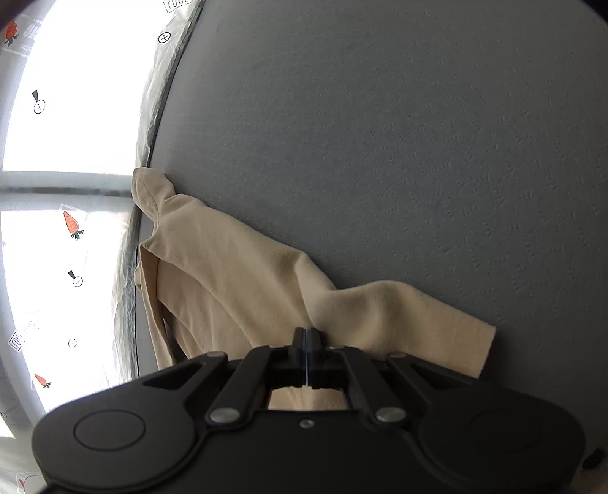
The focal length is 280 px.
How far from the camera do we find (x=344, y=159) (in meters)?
0.161

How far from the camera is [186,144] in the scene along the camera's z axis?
1.136 feet

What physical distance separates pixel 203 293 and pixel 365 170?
189mm

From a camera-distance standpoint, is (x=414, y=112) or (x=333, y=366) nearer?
(x=333, y=366)

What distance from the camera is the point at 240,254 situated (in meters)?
0.212

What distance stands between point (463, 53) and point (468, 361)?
0.149 meters

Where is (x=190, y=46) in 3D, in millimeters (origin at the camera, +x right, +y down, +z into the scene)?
(-238, -431, 402)

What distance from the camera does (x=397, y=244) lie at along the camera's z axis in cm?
13.8

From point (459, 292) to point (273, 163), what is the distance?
16.2 cm

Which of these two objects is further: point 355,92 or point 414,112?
point 355,92

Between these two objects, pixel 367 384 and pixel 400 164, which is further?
pixel 400 164

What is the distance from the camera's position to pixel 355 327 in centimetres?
12.0

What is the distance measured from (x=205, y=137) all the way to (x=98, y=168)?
34.4 cm

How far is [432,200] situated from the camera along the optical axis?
0.124 meters

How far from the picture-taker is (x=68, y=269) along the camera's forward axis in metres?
0.472

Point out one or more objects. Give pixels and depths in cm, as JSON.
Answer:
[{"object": "beige garment", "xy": [236, 289], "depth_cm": 21.1}, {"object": "desk", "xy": [380, 133], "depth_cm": 14.3}]

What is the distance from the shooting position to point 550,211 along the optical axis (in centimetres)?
8.4

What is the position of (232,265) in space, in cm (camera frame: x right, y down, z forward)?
(-6.1, 0.1, 21.9)
